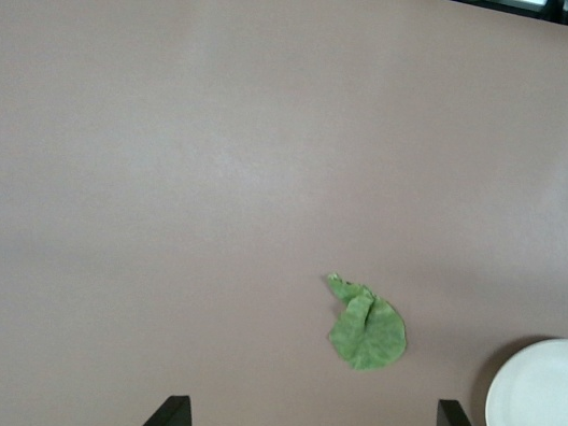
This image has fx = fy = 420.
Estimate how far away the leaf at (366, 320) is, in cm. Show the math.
True size ~ 11.9 cm
Endpoints: (365, 287), (368, 369)
Apparent size = sqrt((368 - 365)**2 + (369 - 287)**2) = 82 px
Depth = focal length * true size / apparent size = 420 * 11.9 / 82 = 61.0 cm
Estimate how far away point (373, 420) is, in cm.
60.8
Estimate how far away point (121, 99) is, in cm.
56.1
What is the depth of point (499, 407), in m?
0.590
